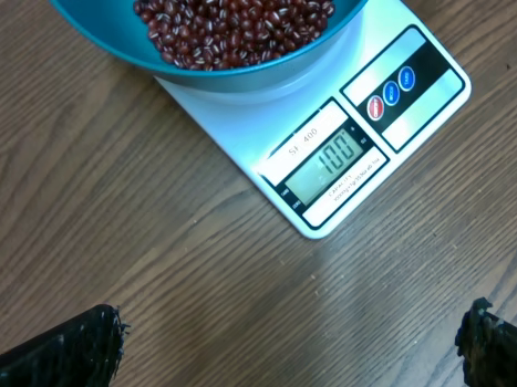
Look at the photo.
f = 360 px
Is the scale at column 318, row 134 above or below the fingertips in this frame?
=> above
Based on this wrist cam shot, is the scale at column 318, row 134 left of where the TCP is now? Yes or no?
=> no
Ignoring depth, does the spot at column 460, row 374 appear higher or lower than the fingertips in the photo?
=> lower
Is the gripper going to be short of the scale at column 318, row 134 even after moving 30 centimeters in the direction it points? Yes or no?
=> no
